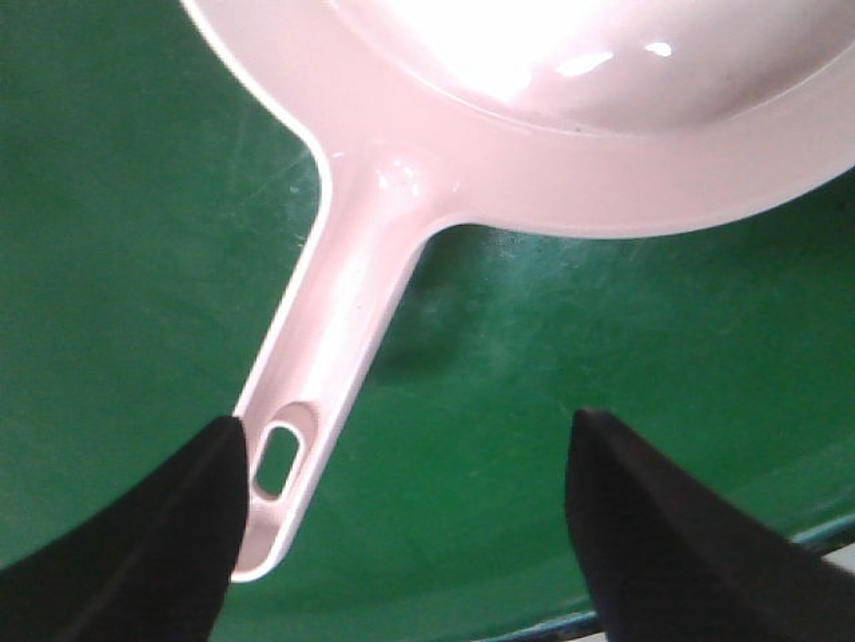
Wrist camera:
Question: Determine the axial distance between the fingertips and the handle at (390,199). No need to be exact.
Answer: 6 cm

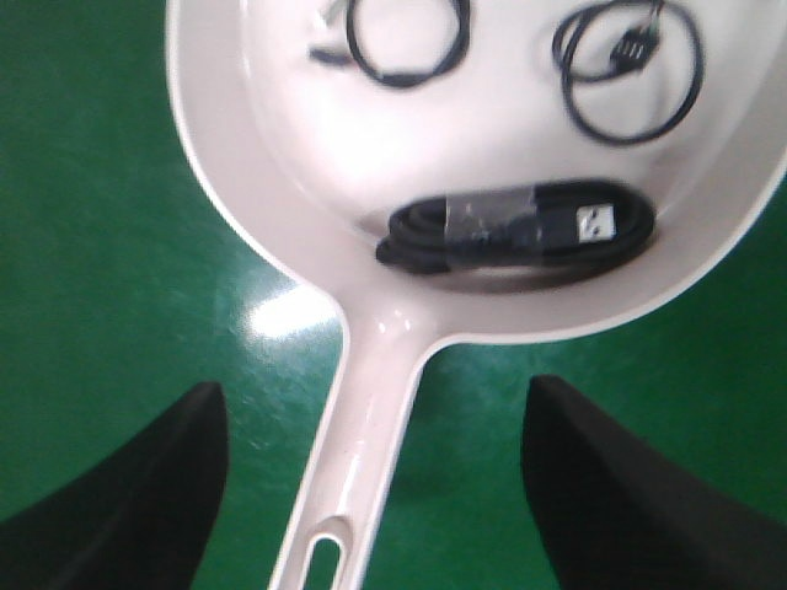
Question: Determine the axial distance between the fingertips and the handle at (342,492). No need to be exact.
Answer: 7 cm

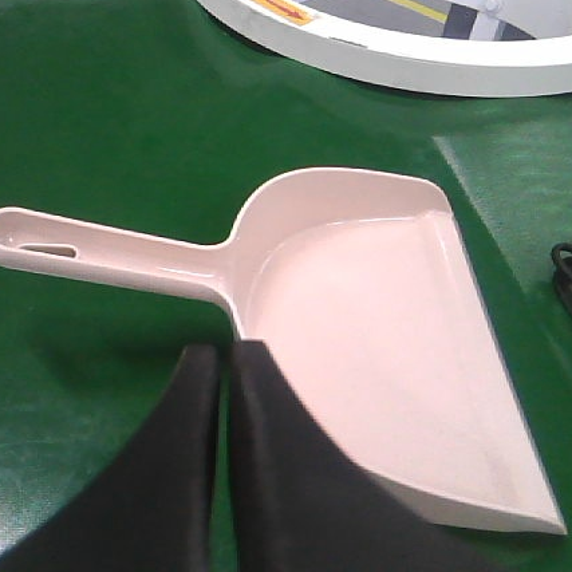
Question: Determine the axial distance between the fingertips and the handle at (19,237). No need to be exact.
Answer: 20 cm

